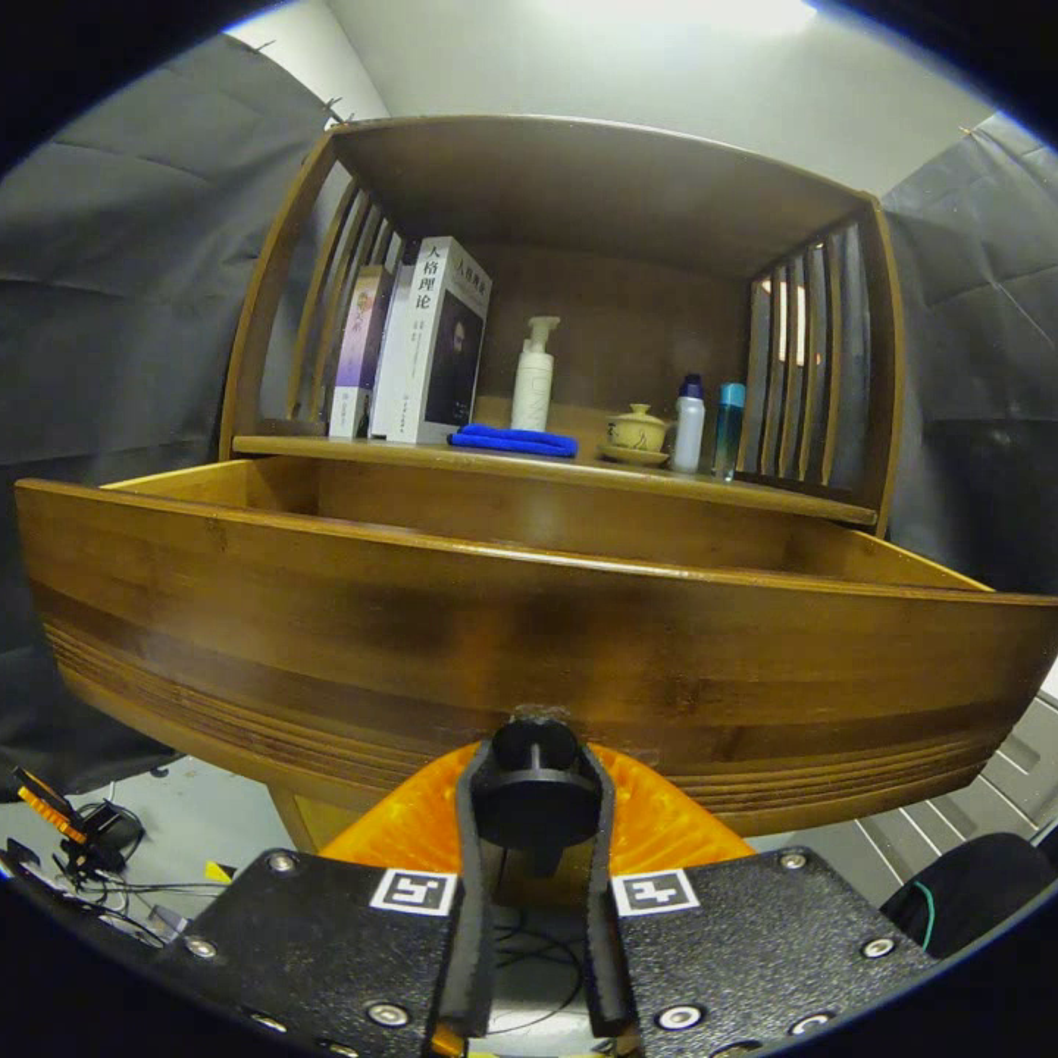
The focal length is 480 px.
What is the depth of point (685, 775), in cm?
15.3
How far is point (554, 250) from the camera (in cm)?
58.3
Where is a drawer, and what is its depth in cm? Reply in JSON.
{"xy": [318, 612], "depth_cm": 14.1}
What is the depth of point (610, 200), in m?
0.411
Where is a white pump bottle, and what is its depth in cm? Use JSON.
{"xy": [532, 365], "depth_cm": 53.4}
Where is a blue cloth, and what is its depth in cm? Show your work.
Position in the image: (481, 435)
Endpoints: (453, 433), (578, 447)
Apparent span = √((578 - 453)² + (447 - 433)²) = 126 px
Physical span ≈ 13.9 cm
Depth = focal length · physical span / apparent span = 480 · 13.9 / 126 = 53.0 cm
